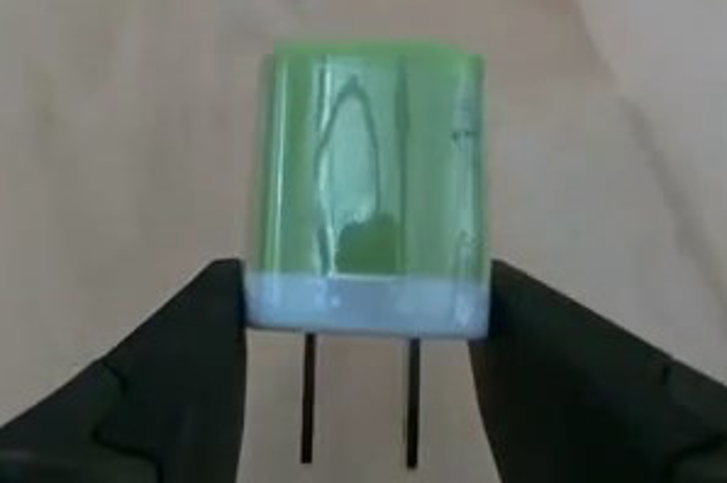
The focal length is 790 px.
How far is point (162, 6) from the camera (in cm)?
17.5
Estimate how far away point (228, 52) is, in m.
0.17
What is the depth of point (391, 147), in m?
0.09
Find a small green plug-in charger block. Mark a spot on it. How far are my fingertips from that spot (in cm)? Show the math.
Where the fingertips would meet: at (353, 288), depth ≈ 11.0 cm
Small green plug-in charger block: at (367, 264), depth ≈ 8.6 cm
Ahead = object depth - fingertip depth = 8.6 - 11.0 = -2.4 cm
Right of the fingertips ≈ -0.1 cm
Down from the fingertips ≈ -0.7 cm
Straight-line distance = √(ahead² + right² + down²) = √((-2.4)² + (-0.1)² + (-0.7)²) = 2.5 cm
